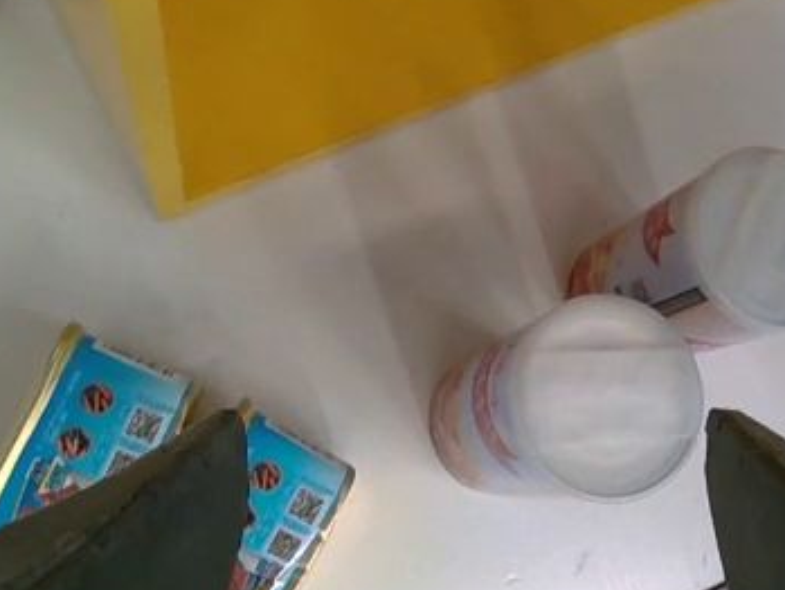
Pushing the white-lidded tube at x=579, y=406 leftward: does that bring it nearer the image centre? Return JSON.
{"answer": "yes"}
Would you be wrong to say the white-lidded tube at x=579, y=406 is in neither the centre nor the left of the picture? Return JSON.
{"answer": "no"}
